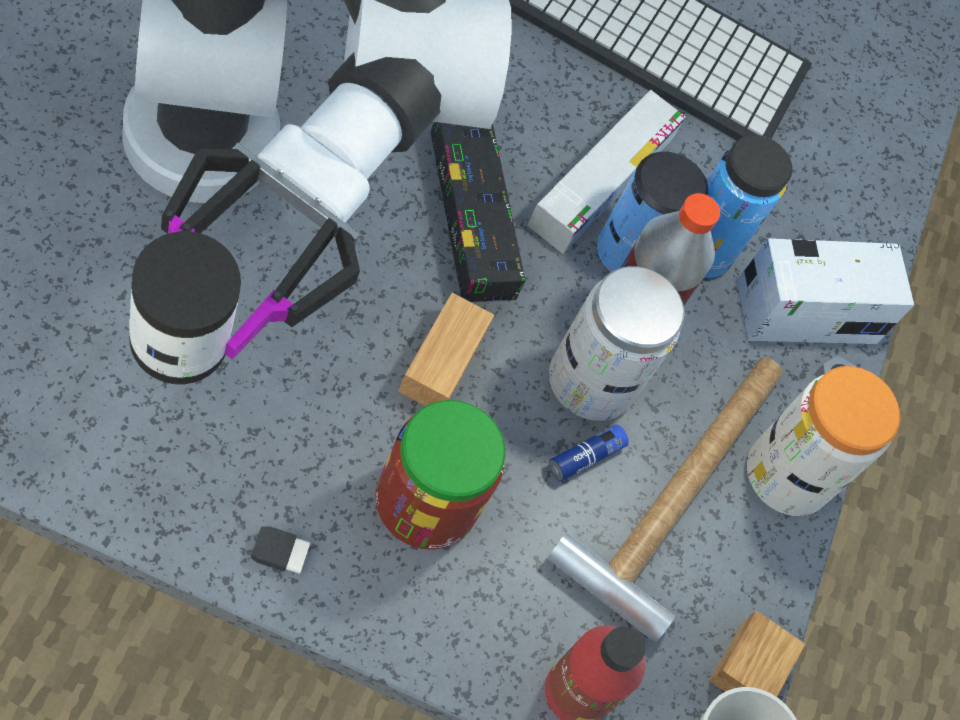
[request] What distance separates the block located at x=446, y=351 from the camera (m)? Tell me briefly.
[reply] The block located at x=446, y=351 is at a depth of 1.29 m.
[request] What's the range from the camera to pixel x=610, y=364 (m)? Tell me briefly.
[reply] Measured from the camera, pixel x=610, y=364 is 1.24 m away.
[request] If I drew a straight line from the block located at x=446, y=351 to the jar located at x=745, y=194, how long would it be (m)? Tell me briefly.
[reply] The block located at x=446, y=351 and the jar located at x=745, y=194 are 0.29 m apart.
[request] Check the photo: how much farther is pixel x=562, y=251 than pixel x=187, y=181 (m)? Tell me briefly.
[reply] The depth gap between pixel x=187, y=181 and the farther pixel x=562, y=251 is 0.32 m.
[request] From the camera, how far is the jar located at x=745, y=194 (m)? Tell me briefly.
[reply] The jar located at x=745, y=194 has a depth from the camera of 1.31 m.
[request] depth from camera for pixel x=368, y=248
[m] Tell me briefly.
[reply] Measured from the camera, pixel x=368, y=248 is 1.36 m away.
